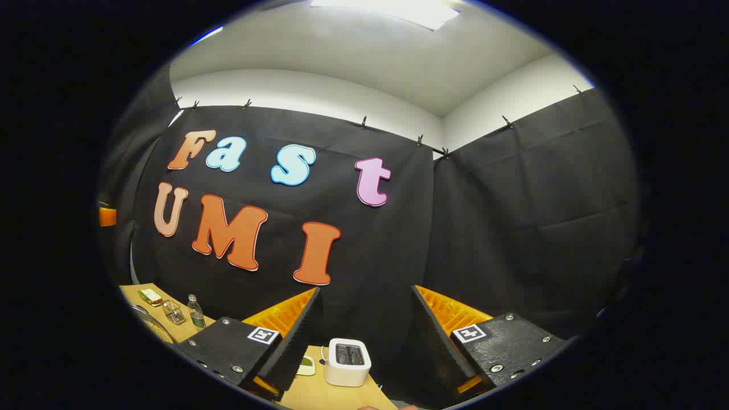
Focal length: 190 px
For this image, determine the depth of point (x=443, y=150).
It's roughly 105.4 centimeters from the lens.

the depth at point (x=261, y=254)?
Roughly 67.3 centimeters.

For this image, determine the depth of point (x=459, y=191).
Approximately 88.6 centimeters.

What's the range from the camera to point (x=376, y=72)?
Roughly 137.1 centimeters from the viewpoint.

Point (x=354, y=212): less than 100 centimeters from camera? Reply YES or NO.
YES

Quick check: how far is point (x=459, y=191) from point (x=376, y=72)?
approx 161.8 centimeters

